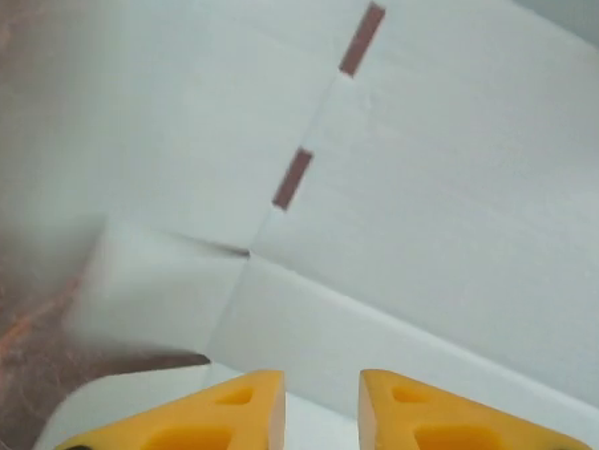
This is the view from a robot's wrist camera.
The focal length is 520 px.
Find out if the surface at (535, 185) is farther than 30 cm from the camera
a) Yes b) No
b
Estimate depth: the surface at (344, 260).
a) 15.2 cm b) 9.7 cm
a
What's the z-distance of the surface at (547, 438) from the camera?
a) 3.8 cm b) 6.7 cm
b
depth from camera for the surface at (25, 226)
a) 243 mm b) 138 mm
a
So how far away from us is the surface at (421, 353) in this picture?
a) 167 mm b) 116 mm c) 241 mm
a
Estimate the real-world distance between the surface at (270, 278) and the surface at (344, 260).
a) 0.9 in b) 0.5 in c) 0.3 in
a
